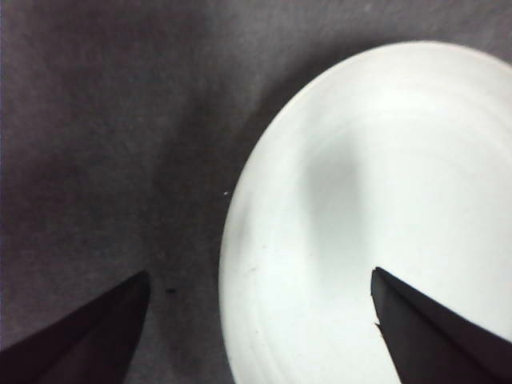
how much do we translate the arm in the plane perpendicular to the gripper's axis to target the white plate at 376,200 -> right: 5.5 cm / up: 0.5 cm
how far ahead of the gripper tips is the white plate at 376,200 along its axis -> 5.9 cm
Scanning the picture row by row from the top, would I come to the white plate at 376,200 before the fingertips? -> yes
